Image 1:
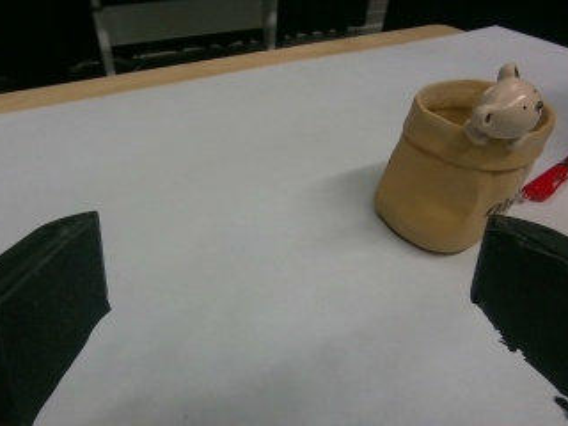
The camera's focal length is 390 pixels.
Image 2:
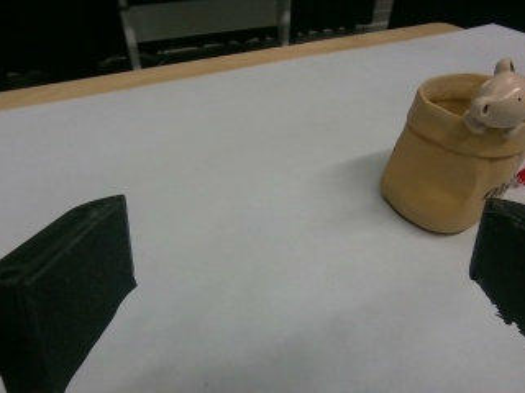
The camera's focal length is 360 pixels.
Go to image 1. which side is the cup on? right
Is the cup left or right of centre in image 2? right
